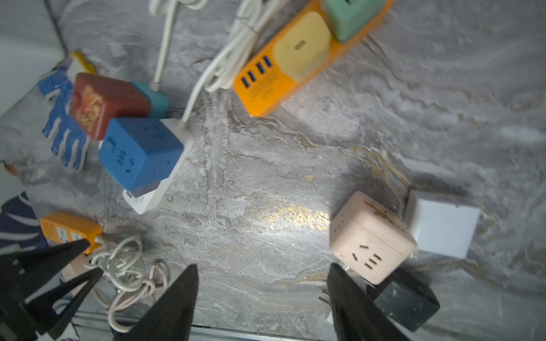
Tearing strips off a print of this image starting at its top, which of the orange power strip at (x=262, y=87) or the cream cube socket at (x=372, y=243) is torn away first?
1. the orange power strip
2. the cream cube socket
1
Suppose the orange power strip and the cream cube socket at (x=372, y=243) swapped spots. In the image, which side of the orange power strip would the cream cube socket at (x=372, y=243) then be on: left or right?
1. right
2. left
2
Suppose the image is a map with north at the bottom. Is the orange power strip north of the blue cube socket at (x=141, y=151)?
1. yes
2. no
2
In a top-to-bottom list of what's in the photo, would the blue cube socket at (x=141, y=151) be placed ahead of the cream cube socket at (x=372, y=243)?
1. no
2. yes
2
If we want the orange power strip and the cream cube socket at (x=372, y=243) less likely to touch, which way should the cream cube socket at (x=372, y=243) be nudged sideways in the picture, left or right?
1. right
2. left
1
